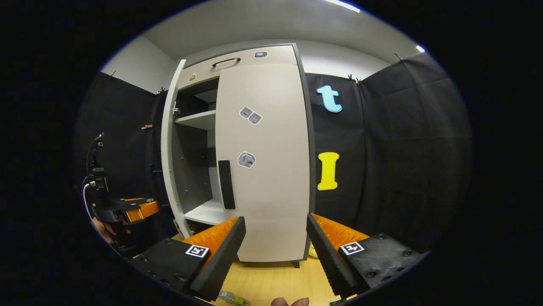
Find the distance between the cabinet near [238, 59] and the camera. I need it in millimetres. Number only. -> 383
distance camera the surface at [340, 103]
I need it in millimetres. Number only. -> 987
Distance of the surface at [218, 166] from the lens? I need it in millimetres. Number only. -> 346
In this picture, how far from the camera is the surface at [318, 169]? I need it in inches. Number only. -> 40
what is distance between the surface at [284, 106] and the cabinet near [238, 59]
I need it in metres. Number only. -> 0.31
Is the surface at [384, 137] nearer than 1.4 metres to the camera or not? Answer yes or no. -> Yes
